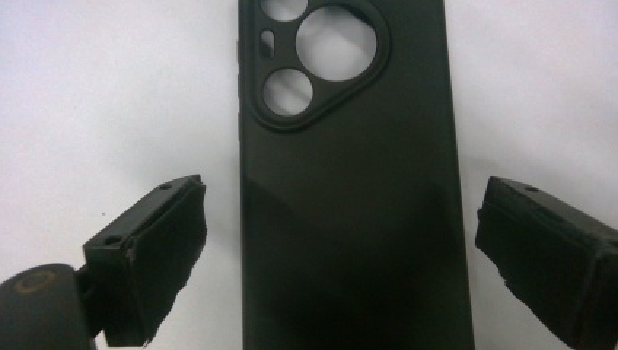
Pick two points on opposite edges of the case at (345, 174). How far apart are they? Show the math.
Actual size ≈ 7.5 cm
Edges: (241, 176), (458, 173)
Size in pixels = sqrt((458 - 241)^2 + (176 - 173)^2) = 217 px
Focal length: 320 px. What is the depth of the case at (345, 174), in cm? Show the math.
Depth = focal length * actual size / size in pixels = 320 * 7.5 / 217 = 11.1 cm
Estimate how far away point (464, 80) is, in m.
0.12
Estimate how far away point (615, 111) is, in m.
0.12
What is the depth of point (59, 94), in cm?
12.3
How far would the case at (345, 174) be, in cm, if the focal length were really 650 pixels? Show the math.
Depth = focal length * actual size / size in pixels = 650 * 7.5 / 217 = 22.5 cm
